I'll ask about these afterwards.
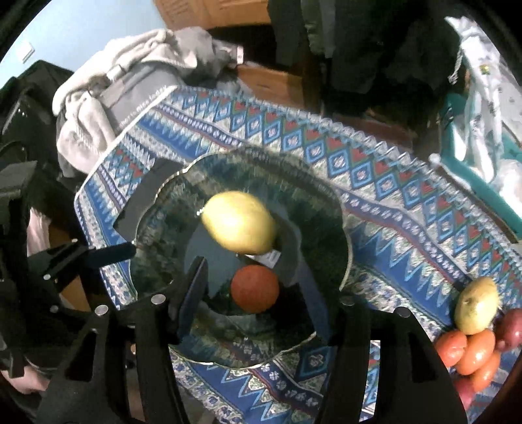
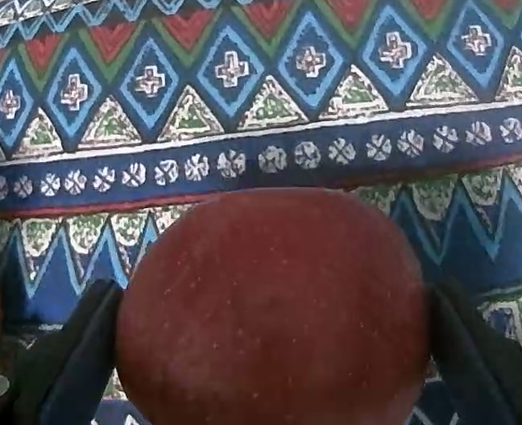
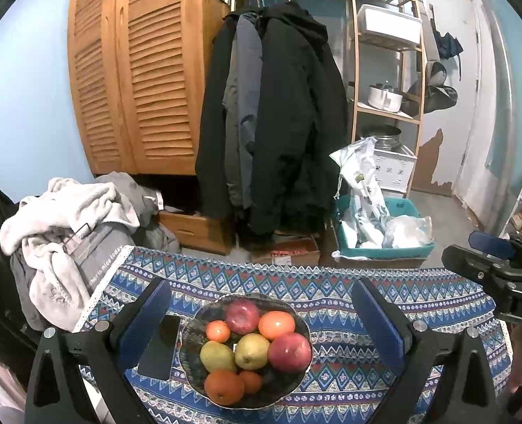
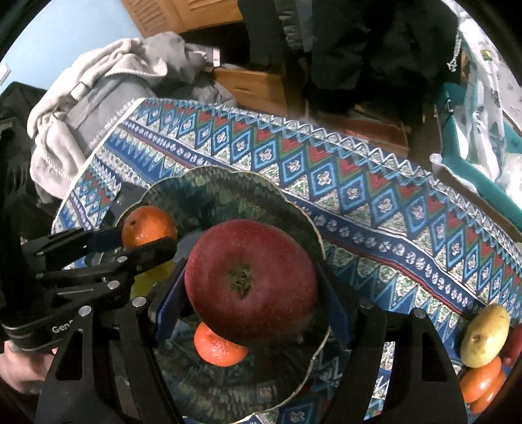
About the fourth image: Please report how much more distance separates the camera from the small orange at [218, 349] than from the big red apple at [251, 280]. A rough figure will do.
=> 0.04 m
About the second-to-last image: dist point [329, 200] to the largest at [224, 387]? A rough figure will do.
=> 0.62 m
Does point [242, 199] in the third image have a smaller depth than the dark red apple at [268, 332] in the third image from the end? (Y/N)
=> N
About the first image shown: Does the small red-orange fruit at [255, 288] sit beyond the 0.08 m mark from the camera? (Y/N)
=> Y
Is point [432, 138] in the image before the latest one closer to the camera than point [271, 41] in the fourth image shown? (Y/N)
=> N
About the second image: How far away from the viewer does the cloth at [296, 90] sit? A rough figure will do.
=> 0.20 m
